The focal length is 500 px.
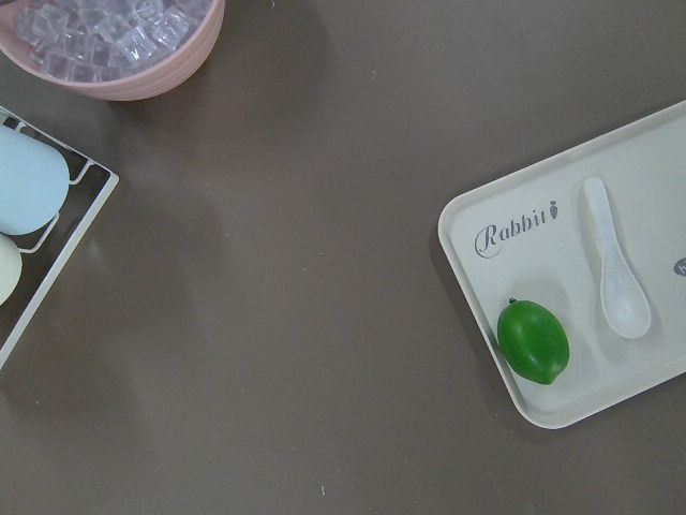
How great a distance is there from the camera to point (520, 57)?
480mm

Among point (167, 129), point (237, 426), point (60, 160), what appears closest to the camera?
point (60, 160)

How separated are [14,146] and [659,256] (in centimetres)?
53.4

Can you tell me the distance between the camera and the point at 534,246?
1.489ft

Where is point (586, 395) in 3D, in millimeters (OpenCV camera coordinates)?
(214, 119, 438)

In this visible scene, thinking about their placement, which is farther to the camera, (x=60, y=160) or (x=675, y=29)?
(x=675, y=29)

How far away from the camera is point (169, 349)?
444 millimetres

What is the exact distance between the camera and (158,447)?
1.421 ft

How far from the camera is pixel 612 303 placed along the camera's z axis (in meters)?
0.440

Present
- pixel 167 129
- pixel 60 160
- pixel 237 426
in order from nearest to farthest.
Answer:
pixel 60 160 < pixel 237 426 < pixel 167 129

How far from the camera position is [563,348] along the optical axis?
15.84 inches

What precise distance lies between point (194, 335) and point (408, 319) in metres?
0.192

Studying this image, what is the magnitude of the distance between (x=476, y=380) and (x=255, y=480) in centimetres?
21.1

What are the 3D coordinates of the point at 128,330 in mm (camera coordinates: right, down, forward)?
(-193, 63, 446)

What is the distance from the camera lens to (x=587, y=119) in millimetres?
472

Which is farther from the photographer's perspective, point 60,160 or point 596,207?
point 596,207

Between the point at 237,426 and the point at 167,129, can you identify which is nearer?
the point at 237,426

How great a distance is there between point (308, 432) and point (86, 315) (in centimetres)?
22.4

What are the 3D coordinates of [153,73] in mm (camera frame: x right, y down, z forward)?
(-146, -144, 385)

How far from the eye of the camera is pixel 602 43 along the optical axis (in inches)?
18.97

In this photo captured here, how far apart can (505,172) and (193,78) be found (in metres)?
0.309

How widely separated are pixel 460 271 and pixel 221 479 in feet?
0.907

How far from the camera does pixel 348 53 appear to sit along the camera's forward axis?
0.480 metres
